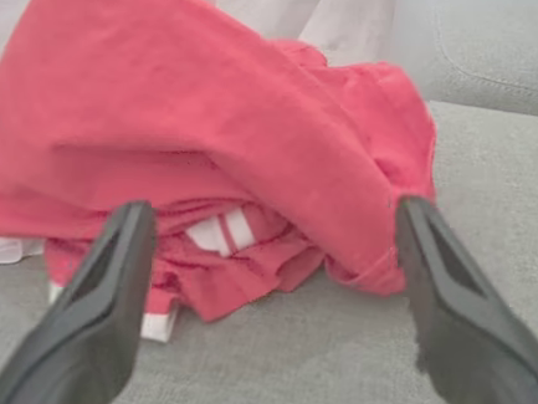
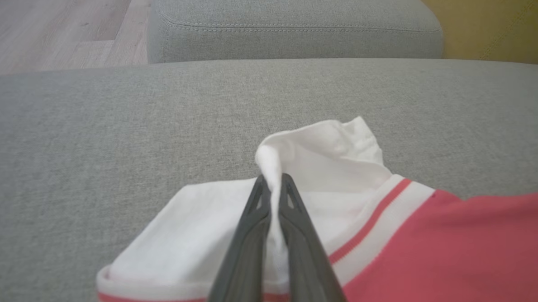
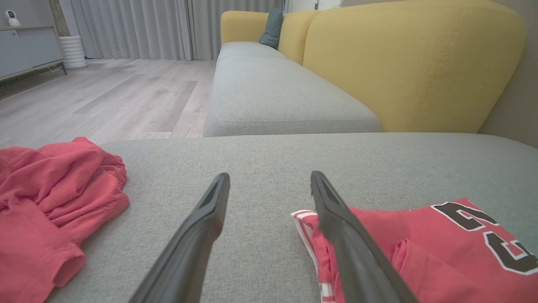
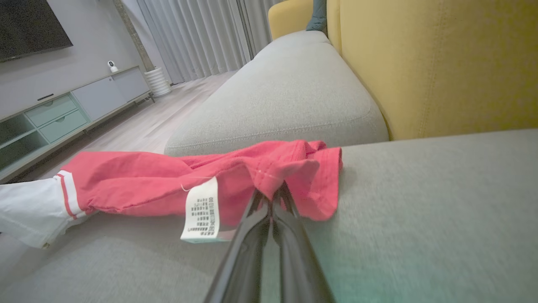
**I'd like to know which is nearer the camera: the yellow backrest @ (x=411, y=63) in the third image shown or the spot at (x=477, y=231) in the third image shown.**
The spot at (x=477, y=231) in the third image shown

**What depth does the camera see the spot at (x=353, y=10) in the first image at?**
~196.2 centimetres

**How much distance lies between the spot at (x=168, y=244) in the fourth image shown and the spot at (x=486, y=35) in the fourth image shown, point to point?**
~45.4 centimetres

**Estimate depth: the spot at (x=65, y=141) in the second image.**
~13.2 centimetres

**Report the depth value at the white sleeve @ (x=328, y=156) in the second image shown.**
~11.9 centimetres

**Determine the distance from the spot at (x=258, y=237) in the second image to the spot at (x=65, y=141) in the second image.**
~13.9 centimetres

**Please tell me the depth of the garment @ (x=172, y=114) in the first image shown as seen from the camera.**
~24.2 centimetres

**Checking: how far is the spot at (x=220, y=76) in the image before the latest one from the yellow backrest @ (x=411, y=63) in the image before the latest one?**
~73.3 centimetres

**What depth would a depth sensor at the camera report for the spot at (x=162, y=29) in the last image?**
~330.4 centimetres

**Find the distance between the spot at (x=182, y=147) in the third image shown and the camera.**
~36.9 centimetres

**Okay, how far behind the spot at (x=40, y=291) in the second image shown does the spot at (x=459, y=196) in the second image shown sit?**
~3.8 centimetres

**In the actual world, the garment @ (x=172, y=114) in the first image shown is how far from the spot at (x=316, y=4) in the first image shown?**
~184.1 centimetres

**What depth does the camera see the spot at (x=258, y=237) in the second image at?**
~7.0 centimetres

